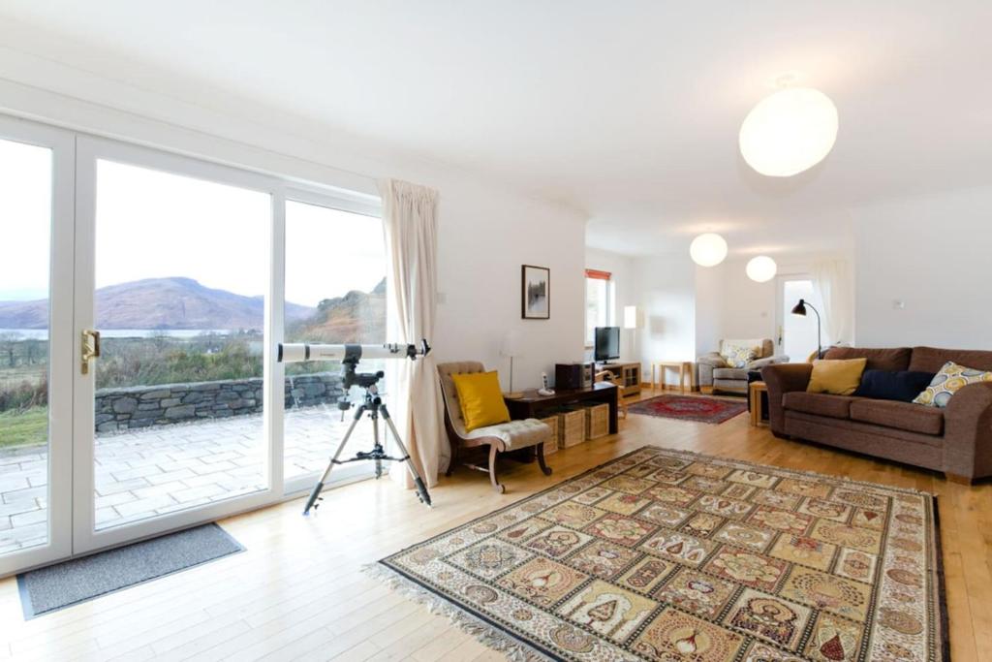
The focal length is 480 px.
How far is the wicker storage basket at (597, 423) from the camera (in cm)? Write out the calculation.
Edge pixels: (597, 405), (597, 438)
Real size: about 34.7 cm
Apparent size = 438 - 405 = 33 px
Distance from the camera = focal length * real size / apparent size = 480 * 34.7 / 33 = 504.7 cm
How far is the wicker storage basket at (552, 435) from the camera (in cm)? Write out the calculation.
Edge pixels: (548, 416), (553, 453)
Real size: about 35.3 cm
Apparent size = sqrt((553 - 548)^2 + (453 - 416)^2) = 37 px
Distance from the camera = focal length * real size / apparent size = 480 * 35.3 / 37 = 457.9 cm
